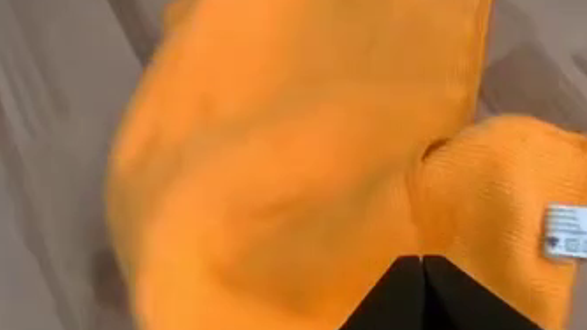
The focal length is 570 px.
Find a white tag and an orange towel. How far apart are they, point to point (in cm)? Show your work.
White tag: at (570, 221), depth ≈ 22.7 cm
Orange towel: at (304, 168), depth ≈ 26.4 cm
Gap across the image ≈ 11.2 cm
Depth gap = 26.4 - 22.7 = 3.7 cm
Straight-line distance = √(gap across the image² + depth gap²) = √(11.2² + 3.7²) = 11.8 cm
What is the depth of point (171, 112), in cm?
28.9
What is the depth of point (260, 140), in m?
0.270
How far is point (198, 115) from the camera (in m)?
0.287
